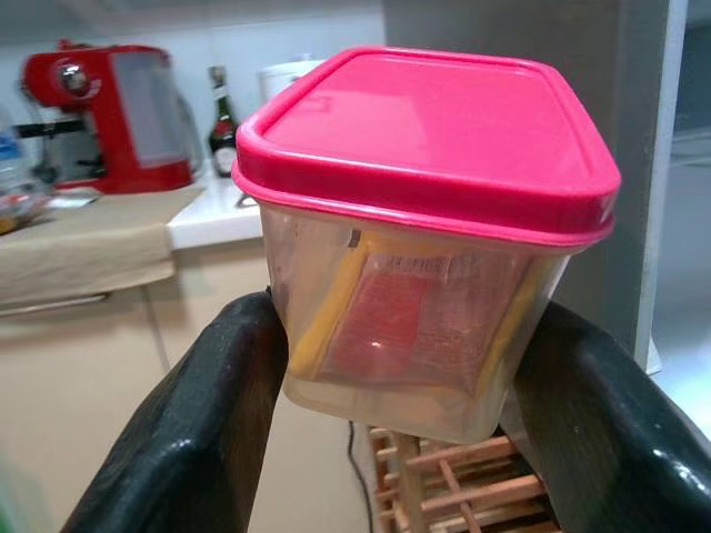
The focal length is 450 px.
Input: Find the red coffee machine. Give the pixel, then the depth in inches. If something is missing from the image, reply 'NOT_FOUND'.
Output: column 106, row 117, 33.6 in
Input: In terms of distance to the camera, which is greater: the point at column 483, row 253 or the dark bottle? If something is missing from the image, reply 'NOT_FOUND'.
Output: dark bottle
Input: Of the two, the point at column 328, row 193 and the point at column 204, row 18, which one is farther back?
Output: point at column 204, row 18
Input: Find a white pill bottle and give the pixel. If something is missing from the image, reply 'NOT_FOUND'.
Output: NOT_FOUND
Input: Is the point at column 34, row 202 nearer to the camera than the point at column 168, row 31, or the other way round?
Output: point at column 34, row 202
